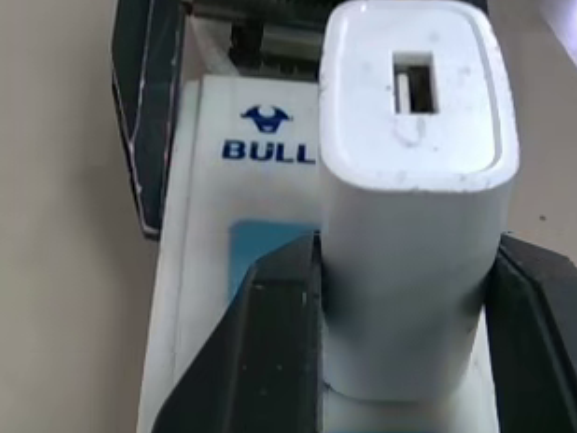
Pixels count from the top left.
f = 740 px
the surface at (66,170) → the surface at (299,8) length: 0.065 m
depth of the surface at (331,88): 0.092 m
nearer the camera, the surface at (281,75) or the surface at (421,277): the surface at (421,277)
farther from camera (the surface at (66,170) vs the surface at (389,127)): the surface at (66,170)
